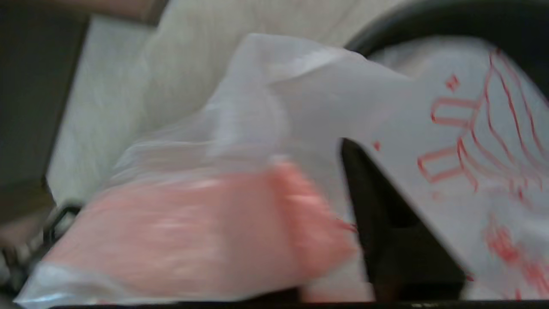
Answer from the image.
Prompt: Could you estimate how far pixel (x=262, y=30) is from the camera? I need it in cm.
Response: 52.9 centimetres

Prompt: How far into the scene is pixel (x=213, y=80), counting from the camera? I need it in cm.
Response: 59.0 centimetres

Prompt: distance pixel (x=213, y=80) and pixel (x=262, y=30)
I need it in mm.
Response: 149 millimetres

